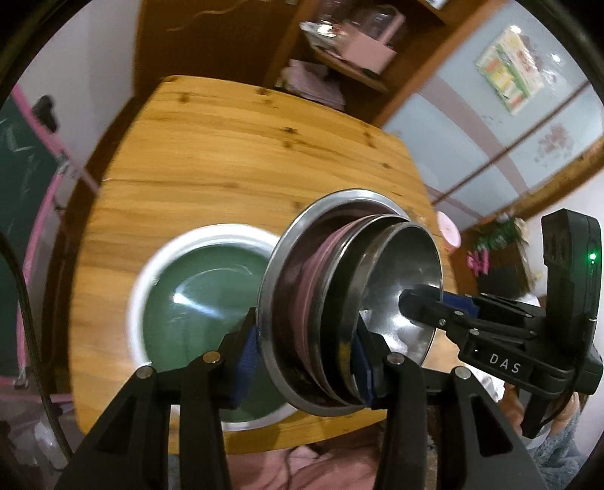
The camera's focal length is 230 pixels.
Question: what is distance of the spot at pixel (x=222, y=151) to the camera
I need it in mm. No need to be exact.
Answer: 316

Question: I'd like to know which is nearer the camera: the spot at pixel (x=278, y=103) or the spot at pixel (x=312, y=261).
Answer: spot at pixel (x=312, y=261)

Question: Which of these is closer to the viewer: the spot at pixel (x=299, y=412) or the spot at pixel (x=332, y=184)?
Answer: spot at pixel (x=299, y=412)

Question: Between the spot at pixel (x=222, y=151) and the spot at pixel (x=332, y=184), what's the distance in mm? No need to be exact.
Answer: 188

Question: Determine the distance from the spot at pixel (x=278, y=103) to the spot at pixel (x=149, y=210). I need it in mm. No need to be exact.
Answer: 356

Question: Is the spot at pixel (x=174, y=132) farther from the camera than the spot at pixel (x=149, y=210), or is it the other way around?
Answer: spot at pixel (x=174, y=132)

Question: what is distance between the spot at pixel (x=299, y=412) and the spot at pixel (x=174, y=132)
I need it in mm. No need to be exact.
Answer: 436

